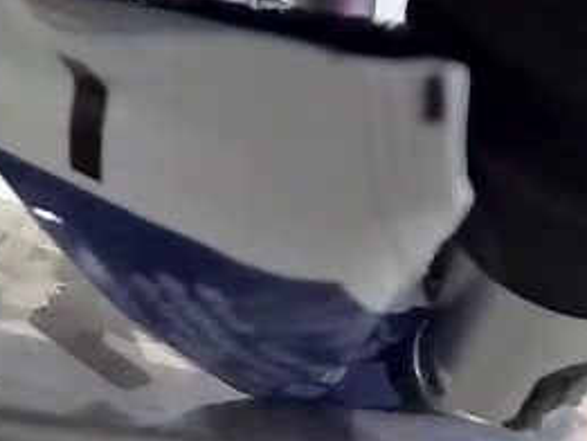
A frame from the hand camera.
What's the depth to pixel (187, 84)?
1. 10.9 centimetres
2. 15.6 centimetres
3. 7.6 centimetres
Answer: 3
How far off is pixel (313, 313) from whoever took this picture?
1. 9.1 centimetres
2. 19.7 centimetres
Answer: 1
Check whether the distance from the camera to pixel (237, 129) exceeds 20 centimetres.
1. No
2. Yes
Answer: 1
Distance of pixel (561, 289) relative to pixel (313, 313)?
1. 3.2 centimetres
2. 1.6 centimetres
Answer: 1
